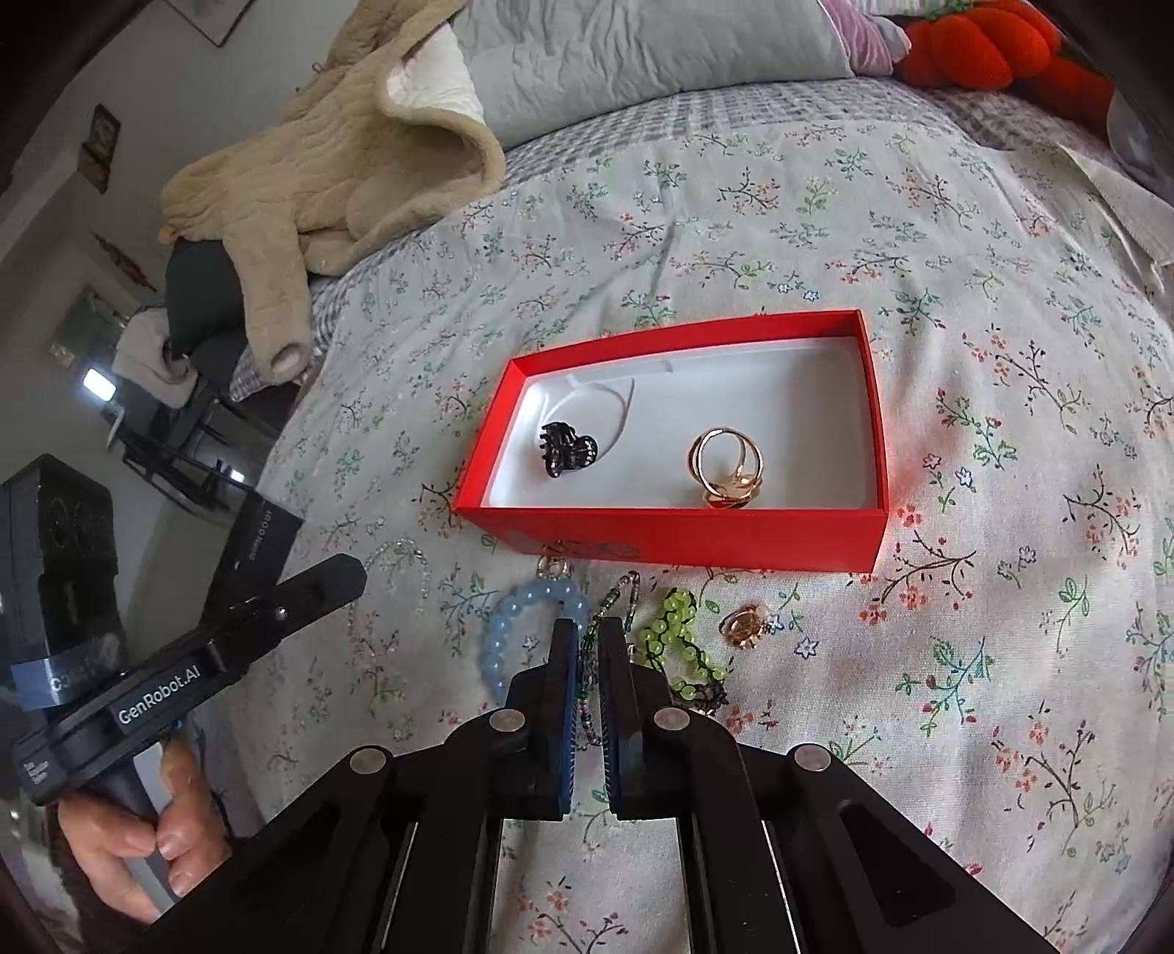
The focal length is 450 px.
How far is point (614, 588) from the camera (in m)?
0.211
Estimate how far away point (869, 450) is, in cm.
13.5
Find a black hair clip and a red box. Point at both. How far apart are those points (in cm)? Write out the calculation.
Black hair clip: pixel (564, 452), depth ≈ 19.9 cm
Red box: pixel (703, 376), depth ≈ 19.2 cm
Offset in the image plane ≈ 7.1 cm
Depth offset = 19.9 - 19.2 = 0.7 cm
Total distance = √(offset in the image plane² + depth offset²) = √(7.1² + 0.7²) = 7.1 cm
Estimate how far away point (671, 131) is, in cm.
34.5
